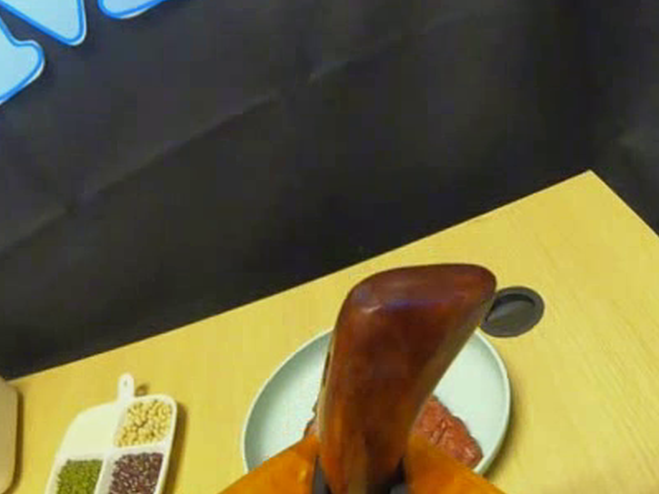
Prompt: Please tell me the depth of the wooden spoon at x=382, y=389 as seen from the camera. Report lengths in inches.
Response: 3.7 inches.

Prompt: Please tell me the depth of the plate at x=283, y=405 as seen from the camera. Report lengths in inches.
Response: 15.8 inches.

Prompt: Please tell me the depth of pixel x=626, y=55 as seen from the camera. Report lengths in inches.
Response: 19.3 inches.

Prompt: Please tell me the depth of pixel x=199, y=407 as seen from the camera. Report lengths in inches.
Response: 18.1 inches.

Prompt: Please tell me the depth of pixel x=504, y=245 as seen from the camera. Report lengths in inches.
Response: 18.3 inches.

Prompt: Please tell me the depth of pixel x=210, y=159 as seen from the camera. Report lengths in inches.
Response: 22.0 inches.

